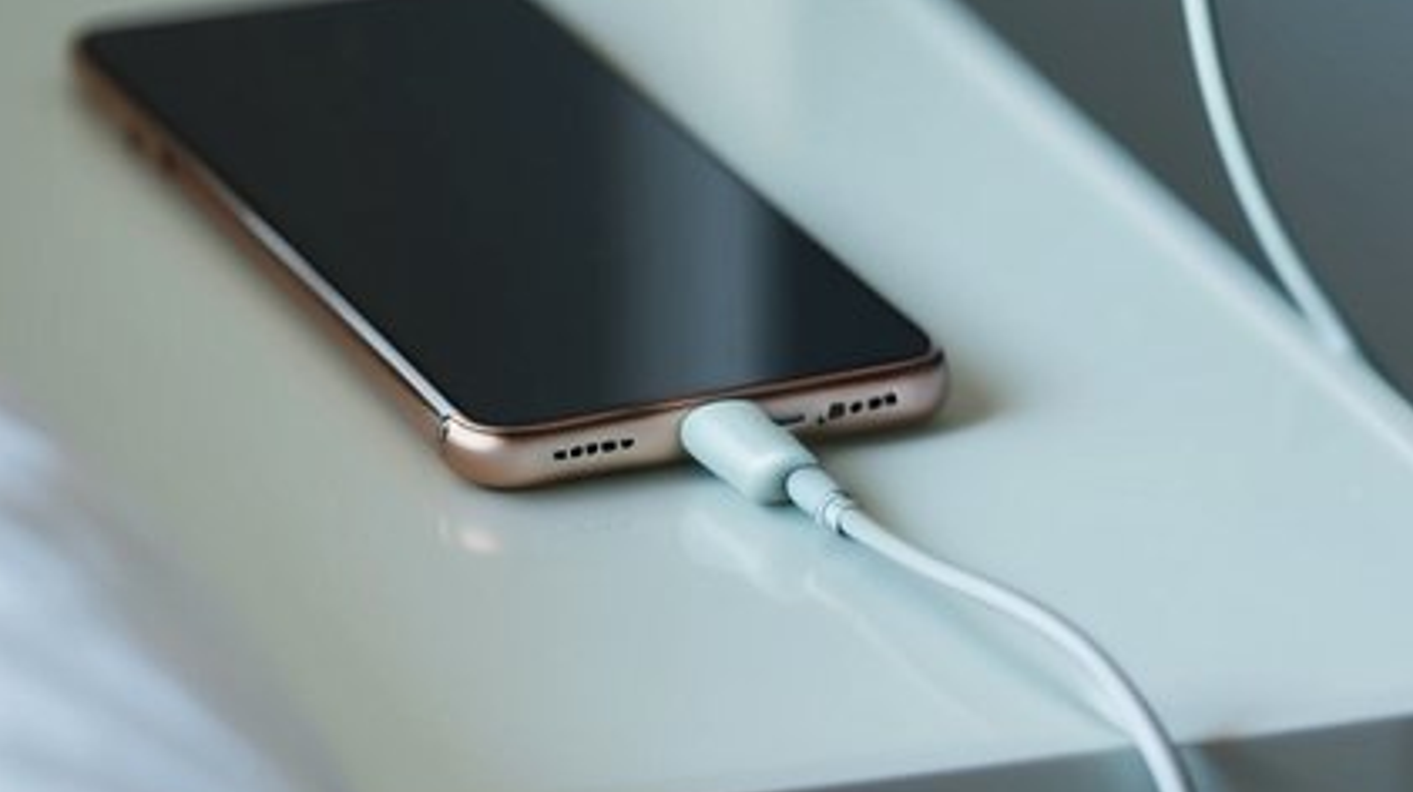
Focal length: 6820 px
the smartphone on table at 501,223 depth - 1108 mm
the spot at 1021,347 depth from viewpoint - 1093 mm
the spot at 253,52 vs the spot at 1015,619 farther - the spot at 253,52
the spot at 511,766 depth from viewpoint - 963 mm
